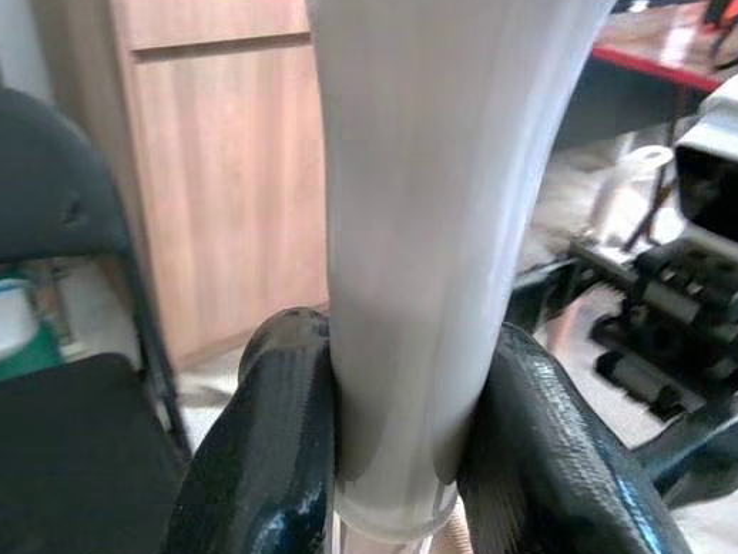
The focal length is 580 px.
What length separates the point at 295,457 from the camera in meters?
0.061

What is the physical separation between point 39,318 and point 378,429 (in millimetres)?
1134

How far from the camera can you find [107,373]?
778mm

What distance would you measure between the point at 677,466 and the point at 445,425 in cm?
9.7

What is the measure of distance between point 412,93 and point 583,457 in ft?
0.137

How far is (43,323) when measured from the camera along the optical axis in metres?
1.029

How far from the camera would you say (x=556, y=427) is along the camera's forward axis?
6.5 centimetres

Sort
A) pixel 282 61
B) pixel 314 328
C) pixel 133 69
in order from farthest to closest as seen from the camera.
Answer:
pixel 282 61 → pixel 133 69 → pixel 314 328

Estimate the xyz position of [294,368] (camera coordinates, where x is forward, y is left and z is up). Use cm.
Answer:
(7.6, 1.0, -1.2)

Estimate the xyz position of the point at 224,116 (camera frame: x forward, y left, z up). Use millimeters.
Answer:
(982, 249, 275)

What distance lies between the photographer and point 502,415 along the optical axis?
71 millimetres

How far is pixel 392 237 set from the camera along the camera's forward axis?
0.063m

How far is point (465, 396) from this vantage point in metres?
0.075

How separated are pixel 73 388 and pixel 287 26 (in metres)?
0.672

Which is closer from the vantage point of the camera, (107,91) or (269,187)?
(107,91)

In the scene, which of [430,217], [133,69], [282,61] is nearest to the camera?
[430,217]

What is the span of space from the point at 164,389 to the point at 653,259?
660mm

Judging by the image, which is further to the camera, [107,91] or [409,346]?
[107,91]

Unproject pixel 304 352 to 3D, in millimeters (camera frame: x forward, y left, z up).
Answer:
(79, 9, -11)

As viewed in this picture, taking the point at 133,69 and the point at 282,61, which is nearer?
the point at 133,69

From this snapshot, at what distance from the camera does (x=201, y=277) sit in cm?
111.6

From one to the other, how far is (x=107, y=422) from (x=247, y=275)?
520 mm

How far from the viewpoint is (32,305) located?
3.400ft
